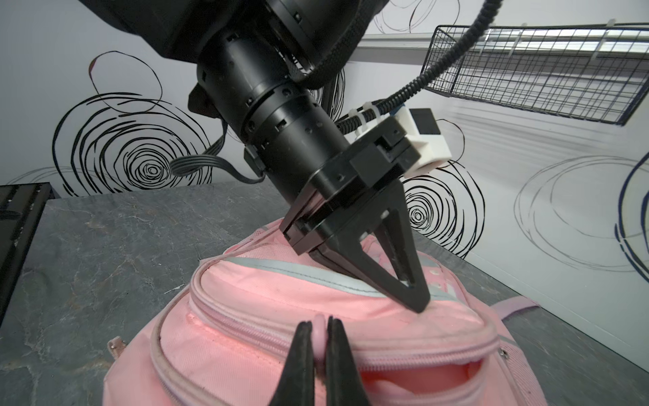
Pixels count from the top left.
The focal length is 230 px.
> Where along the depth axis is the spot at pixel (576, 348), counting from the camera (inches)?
14.3 inches
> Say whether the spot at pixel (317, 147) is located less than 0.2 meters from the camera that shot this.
Yes
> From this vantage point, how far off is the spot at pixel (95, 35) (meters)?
0.444 meters
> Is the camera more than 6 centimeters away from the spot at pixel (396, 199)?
Yes
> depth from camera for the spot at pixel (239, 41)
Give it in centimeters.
13.5 centimeters
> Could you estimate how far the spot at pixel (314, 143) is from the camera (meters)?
0.132 meters
